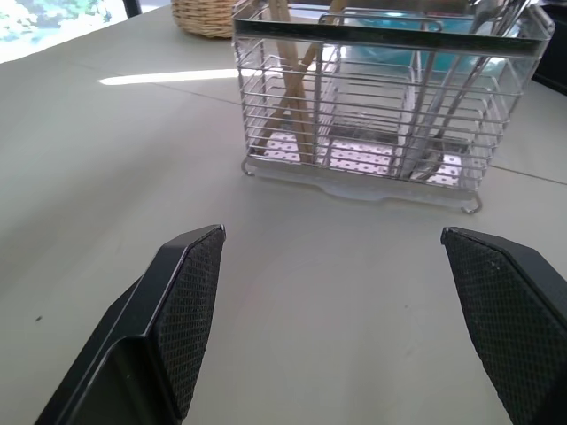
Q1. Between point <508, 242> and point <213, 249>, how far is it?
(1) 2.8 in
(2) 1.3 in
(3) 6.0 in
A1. 1

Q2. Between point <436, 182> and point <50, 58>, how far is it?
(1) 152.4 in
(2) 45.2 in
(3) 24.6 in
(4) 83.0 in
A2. 3

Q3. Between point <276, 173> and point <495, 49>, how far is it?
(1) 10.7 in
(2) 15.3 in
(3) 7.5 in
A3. 3

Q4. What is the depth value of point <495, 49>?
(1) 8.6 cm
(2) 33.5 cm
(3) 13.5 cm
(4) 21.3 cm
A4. 4

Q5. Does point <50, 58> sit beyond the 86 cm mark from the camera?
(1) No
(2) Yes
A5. 1

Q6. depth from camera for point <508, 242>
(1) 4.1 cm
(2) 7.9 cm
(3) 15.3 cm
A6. 2

